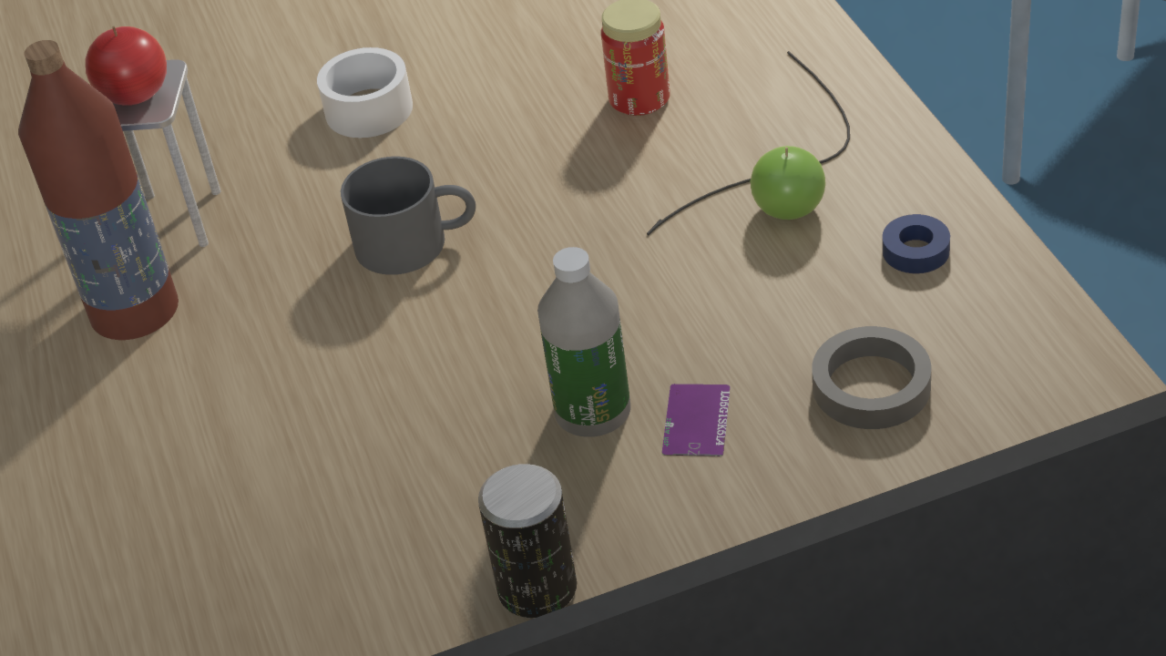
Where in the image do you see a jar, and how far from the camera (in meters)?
(635, 56), 2.014 meters

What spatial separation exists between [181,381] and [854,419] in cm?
62.9

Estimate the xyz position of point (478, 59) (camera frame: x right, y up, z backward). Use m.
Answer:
(-0.115, 0.295, -2.176)

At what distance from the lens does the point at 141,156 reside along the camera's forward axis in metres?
2.026

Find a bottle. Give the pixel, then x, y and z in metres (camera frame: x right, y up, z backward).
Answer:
[95,199], at (-0.441, 0.116, -1.787)

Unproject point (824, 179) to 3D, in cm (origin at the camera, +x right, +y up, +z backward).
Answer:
(23.3, 14.3, -190.9)

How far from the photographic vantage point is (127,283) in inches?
73.22

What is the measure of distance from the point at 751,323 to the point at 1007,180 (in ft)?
4.704

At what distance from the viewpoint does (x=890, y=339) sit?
176.4cm

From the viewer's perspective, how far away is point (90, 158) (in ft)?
5.773

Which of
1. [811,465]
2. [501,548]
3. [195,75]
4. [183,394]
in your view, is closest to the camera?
[501,548]

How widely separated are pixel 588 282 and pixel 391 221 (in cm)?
30.2

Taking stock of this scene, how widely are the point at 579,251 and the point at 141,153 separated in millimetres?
670

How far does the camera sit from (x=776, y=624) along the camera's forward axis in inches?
52.05

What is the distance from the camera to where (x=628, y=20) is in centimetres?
200.9

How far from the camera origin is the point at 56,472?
5.861 ft

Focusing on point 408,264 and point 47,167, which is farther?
point 408,264

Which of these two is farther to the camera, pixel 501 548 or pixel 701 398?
pixel 701 398

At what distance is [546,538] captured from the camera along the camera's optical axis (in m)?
1.545
